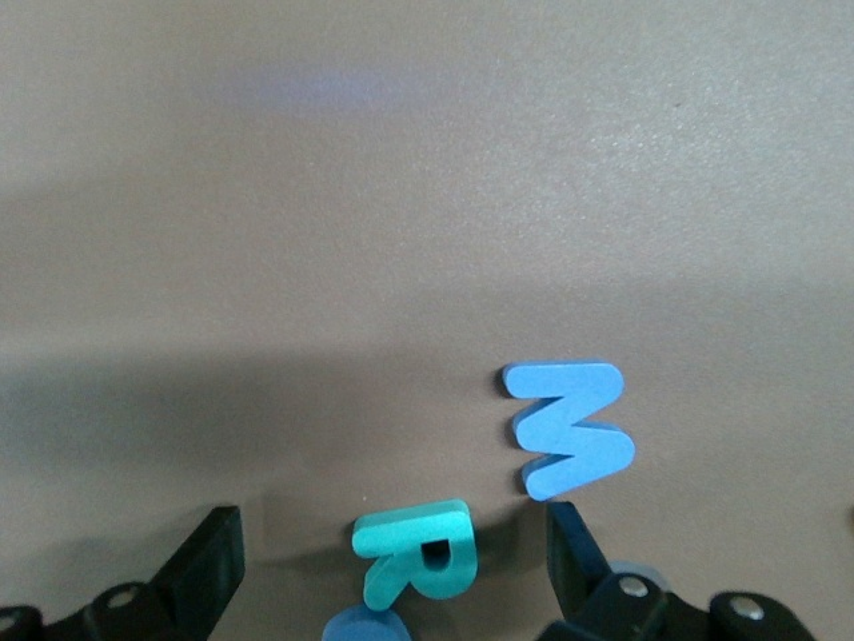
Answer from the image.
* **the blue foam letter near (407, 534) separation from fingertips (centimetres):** 2.1
